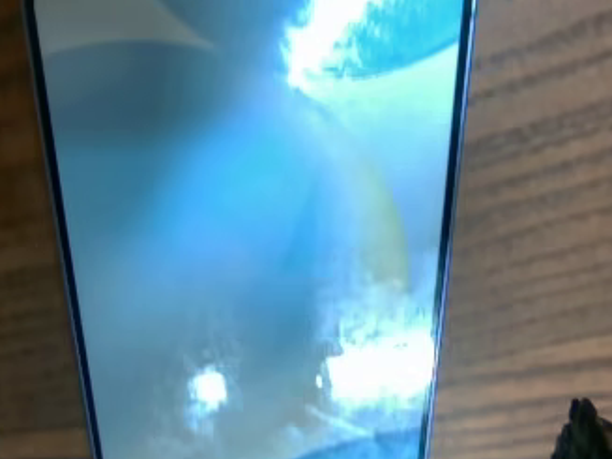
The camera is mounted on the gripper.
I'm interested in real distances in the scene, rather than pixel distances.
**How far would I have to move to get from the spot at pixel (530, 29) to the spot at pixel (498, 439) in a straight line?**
~0.099m

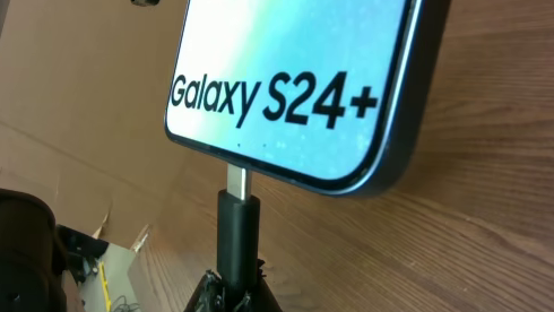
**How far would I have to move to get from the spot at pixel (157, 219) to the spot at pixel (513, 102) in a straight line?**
~0.755m

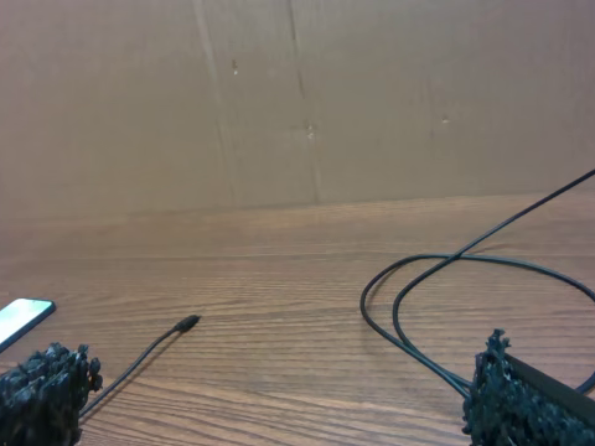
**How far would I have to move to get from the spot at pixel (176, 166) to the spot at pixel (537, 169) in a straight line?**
~0.559m

